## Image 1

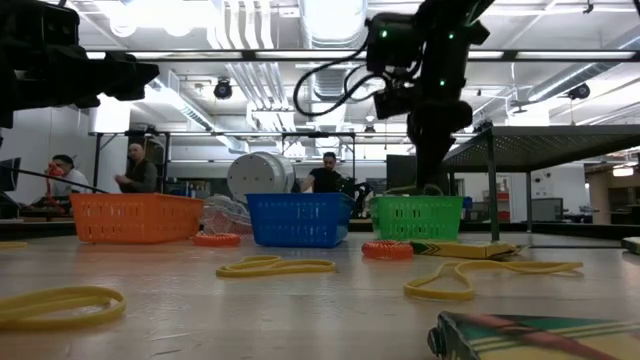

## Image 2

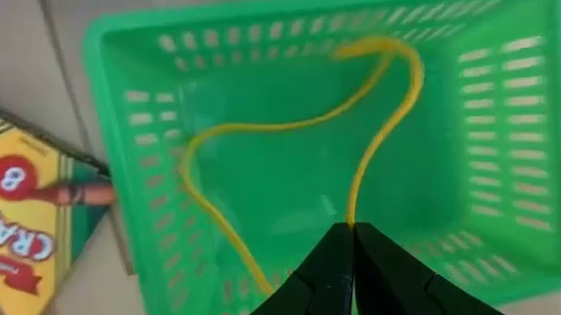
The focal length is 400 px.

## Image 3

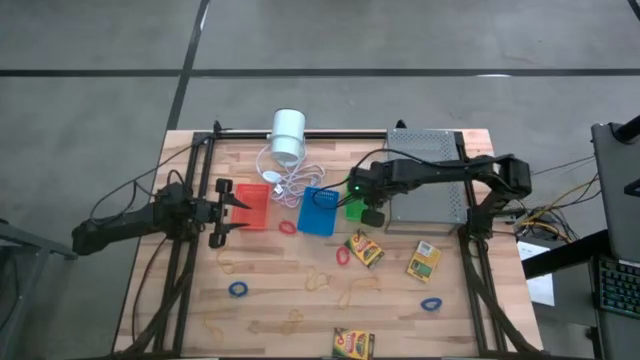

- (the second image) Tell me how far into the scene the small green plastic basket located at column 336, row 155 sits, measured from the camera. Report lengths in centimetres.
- 18.1 cm
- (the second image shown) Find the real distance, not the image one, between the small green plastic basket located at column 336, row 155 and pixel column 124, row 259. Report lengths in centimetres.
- 10.4 cm
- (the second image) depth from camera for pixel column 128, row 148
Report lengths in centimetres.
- 12.4 cm
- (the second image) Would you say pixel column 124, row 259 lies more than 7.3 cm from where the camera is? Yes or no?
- yes
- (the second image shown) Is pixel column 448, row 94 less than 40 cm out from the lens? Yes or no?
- yes
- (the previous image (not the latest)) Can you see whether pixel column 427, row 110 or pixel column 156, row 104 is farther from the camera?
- pixel column 427, row 110
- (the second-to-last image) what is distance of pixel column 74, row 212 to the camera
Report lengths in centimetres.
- 16.9 cm
